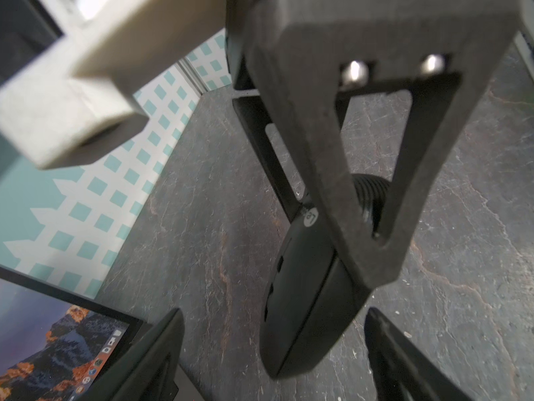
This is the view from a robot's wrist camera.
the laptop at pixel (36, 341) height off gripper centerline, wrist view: 19.6 centimetres down
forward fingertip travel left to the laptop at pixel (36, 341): 11.3 centimetres
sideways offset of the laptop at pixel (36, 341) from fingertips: 29.9 centimetres to the left
